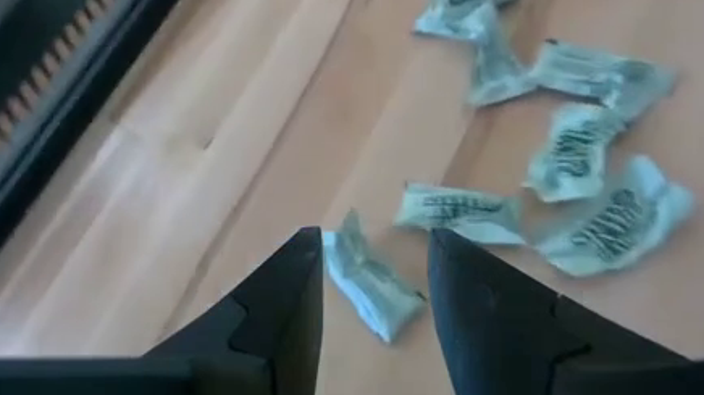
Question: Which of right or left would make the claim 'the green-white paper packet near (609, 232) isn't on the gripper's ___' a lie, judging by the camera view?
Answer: right

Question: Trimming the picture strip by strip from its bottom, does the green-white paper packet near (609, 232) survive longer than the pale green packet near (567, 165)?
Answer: no

